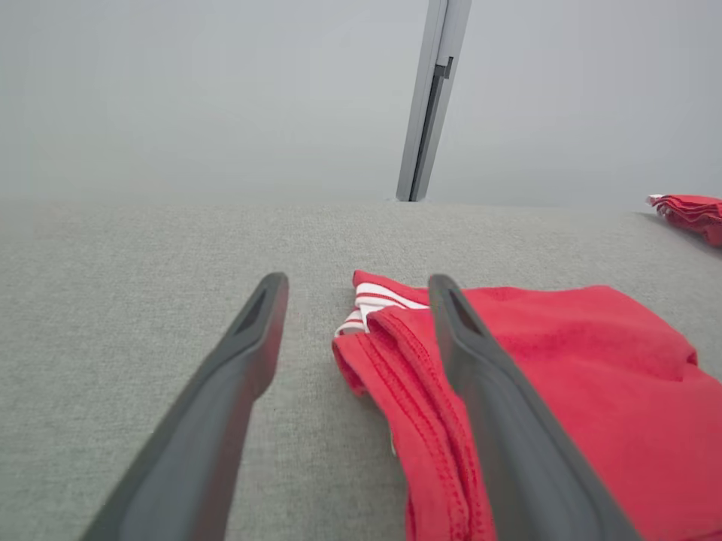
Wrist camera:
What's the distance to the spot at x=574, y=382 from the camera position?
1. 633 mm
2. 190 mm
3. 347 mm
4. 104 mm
2
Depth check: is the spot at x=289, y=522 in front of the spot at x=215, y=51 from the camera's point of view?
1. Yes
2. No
1
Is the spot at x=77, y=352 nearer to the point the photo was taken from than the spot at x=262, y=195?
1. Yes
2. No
1
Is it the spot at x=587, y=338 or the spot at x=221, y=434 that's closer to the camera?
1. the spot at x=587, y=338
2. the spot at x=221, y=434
2
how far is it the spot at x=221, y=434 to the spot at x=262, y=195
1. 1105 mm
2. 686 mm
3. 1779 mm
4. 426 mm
2
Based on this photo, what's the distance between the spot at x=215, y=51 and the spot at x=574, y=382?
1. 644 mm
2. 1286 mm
1
